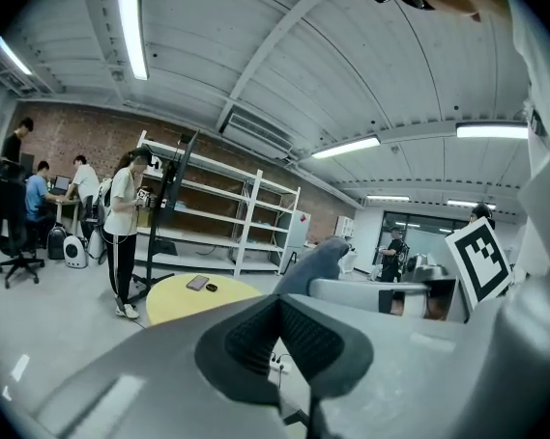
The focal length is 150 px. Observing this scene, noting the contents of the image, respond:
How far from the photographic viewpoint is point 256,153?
2.938 m

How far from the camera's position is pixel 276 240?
10.576 feet

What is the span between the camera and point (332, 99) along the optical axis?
4.920 ft

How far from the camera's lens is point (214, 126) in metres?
2.449

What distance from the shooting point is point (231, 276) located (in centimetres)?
233.9

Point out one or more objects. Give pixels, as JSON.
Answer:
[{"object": "cloth", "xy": [319, 262]}]

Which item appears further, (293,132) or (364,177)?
(364,177)

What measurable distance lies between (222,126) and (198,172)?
3.225 feet

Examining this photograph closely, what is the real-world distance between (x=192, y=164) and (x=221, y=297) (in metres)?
2.521

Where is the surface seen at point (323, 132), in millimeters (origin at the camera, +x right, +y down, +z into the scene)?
(826, -1500, 2237)

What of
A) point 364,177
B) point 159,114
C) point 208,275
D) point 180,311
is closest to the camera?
point 180,311

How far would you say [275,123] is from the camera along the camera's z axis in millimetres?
2168

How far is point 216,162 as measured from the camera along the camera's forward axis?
208.4cm

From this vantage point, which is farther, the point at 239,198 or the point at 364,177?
the point at 364,177

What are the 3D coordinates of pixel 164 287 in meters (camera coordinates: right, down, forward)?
(-0.518, 0.316, 0.553)

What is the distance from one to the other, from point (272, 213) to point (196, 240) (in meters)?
1.761

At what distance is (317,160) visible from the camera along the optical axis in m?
3.280

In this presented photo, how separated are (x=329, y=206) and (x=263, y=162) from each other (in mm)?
2514
